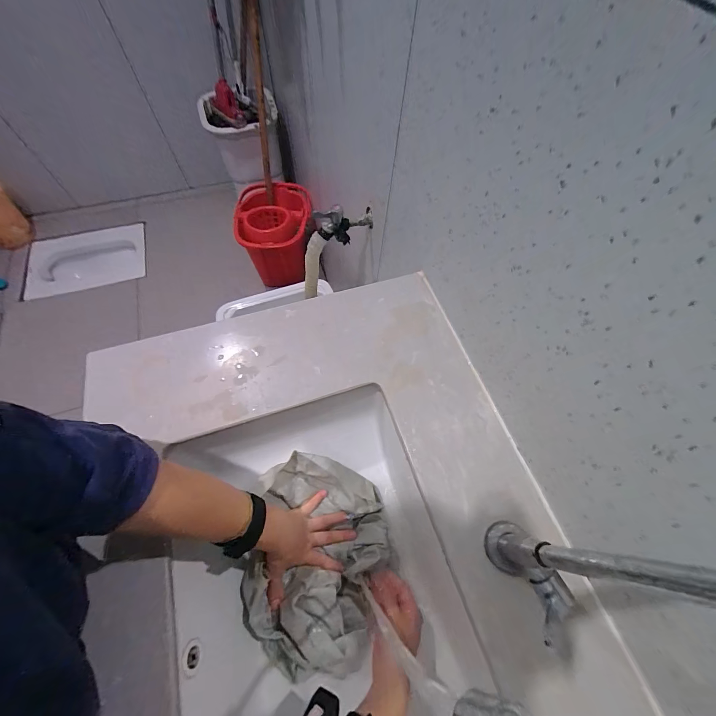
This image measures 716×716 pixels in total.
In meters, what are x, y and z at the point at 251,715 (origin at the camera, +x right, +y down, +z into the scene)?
(-0.131, 0.440, 0.378)

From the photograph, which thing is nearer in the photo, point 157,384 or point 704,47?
point 704,47

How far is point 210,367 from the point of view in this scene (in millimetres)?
440

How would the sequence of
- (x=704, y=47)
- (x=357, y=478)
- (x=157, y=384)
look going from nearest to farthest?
(x=704, y=47) → (x=157, y=384) → (x=357, y=478)

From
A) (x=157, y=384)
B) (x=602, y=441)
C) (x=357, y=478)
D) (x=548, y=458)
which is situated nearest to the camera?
(x=602, y=441)

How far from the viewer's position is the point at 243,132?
1321 mm

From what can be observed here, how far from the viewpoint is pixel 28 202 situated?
1.516 m

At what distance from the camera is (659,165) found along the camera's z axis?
0.600 feet

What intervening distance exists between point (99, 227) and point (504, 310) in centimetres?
214.9

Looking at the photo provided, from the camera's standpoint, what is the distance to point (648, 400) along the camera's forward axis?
0.745ft

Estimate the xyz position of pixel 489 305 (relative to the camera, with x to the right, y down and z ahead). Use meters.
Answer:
(0.161, -0.064, 0.377)

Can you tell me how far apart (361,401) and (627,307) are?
0.332 meters

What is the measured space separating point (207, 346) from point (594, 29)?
0.492m

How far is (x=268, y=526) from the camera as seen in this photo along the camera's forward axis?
386mm

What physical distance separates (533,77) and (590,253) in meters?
0.144

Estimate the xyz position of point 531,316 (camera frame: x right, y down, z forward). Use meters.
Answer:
(0.178, -0.043, 0.315)

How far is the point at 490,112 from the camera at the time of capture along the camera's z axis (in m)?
0.291

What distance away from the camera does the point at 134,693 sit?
0.284 m

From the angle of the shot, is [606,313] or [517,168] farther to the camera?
[517,168]

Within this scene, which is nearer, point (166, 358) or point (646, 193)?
point (646, 193)

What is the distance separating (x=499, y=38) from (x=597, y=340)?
26.6 cm

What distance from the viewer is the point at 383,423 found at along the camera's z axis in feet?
1.644

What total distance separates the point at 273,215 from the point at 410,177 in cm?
95.6
